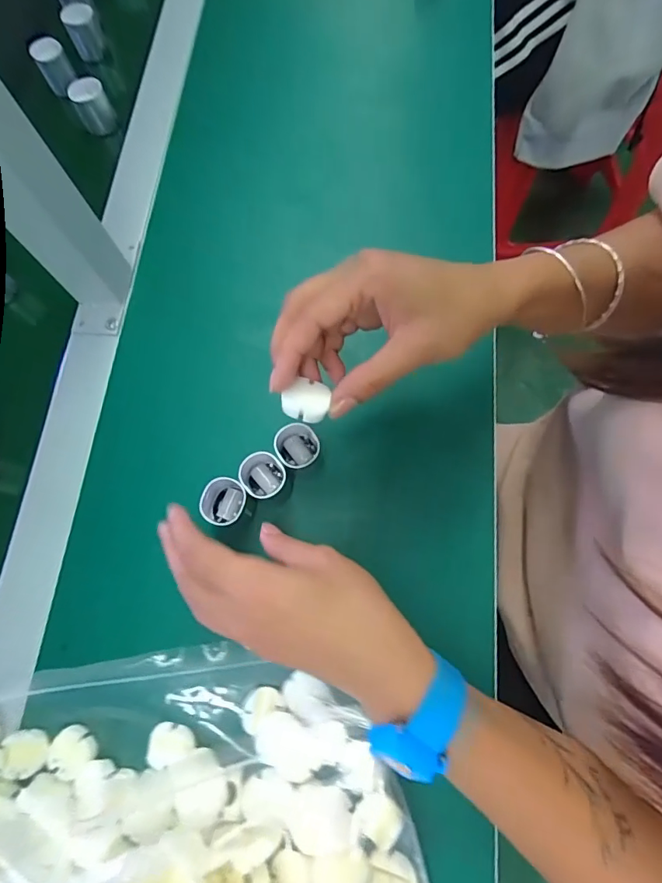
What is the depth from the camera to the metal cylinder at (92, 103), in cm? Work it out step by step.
Edges: (78, 78), (106, 136)
Actual size parallel to the image plane ≈ 6.0 cm
Apparent size = sqrt((106 - 78)^2 + (136 - 78)^2) = 64 px
Focal length ≈ 470 px
Depth = focal length * actual size / apparent size = 470 * 6.0 / 64 = 44.1 cm
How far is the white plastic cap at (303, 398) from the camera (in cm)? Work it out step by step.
Edges: (280, 401), (331, 401)
Actual size parallel to the image plane ≈ 2.8 cm
Apparent size = 331 - 280 = 51 px
Depth = focal length * actual size / apparent size = 470 * 2.8 / 51 = 25.8 cm
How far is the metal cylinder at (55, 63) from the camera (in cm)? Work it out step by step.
Edges: (32, 41), (66, 95)
Actual size parallel to the image plane ≈ 6.3 cm
Apparent size = sqrt((66 - 32)^2 + (95 - 41)^2) = 64 px
Depth = focal length * actual size / apparent size = 470 * 6.3 / 64 = 46.3 cm
